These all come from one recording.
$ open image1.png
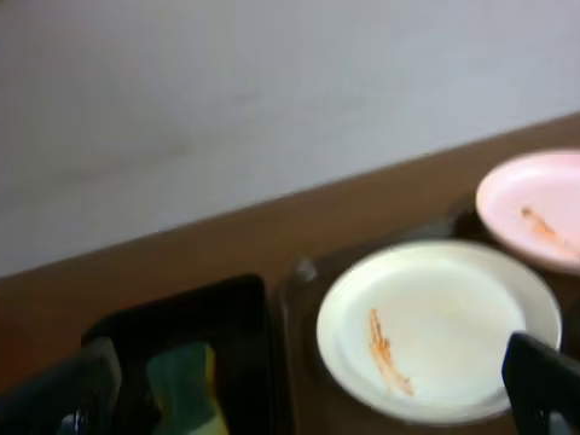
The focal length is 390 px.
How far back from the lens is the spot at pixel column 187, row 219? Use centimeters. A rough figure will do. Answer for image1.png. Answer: 65
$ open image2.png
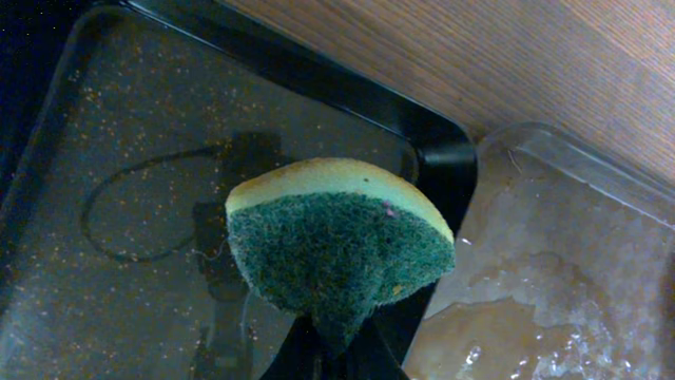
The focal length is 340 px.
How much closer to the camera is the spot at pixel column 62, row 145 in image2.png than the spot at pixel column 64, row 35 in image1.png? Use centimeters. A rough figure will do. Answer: 38
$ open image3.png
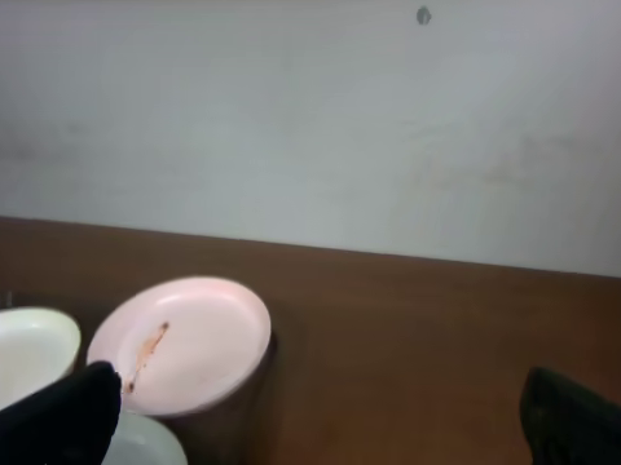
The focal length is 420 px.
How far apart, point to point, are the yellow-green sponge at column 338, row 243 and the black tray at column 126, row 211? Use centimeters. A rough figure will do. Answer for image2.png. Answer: 12
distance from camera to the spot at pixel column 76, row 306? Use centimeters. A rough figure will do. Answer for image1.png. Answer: 53
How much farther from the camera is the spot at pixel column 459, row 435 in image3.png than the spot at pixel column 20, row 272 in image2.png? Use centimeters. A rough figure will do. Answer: 22
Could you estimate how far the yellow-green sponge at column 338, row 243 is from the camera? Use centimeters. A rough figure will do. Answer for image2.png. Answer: 8
